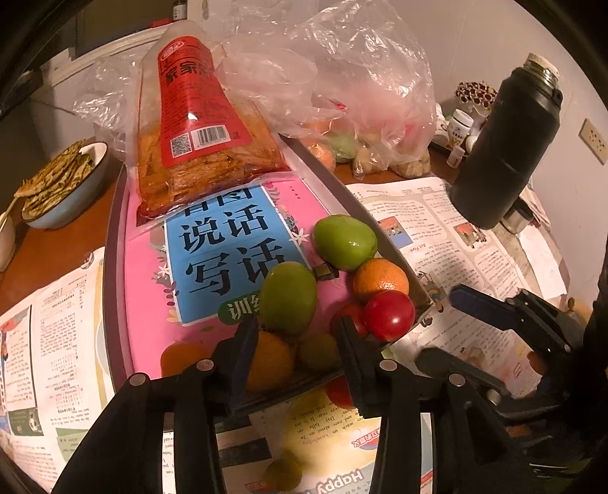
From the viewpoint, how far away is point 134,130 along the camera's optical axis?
191mm

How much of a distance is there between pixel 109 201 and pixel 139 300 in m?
0.18

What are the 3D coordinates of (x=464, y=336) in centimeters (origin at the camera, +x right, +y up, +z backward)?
(16.1, -7.4, -17.8)

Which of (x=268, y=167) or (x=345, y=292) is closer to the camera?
(x=345, y=292)

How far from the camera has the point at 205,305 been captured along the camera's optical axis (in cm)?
16.5

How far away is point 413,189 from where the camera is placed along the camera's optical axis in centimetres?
30.5

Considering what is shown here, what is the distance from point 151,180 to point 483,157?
406mm

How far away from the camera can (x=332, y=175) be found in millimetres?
230

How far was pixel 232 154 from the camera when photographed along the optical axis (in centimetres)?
21.3

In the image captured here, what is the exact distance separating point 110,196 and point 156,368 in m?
0.26

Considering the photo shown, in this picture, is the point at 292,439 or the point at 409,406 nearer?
the point at 409,406

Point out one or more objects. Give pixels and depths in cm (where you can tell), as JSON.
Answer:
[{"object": "shallow tray", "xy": [113, 243], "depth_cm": 16.5}, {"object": "small green fruit", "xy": [317, 351], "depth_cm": 13.1}, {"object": "orange fruit", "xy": [272, 360], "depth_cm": 12.1}, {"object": "blue label", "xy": [227, 250], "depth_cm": 19.6}, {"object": "dark flask", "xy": [505, 151]}, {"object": "counter", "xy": [49, 250]}]

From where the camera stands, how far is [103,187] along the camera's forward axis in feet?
0.82

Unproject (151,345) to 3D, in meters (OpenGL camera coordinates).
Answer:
(-0.110, -0.064, -0.140)

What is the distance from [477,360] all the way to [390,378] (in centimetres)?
18.0

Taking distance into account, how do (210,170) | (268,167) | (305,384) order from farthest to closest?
(268,167) > (210,170) > (305,384)

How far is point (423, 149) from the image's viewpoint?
0.885ft

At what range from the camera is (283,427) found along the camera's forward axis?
13.0cm
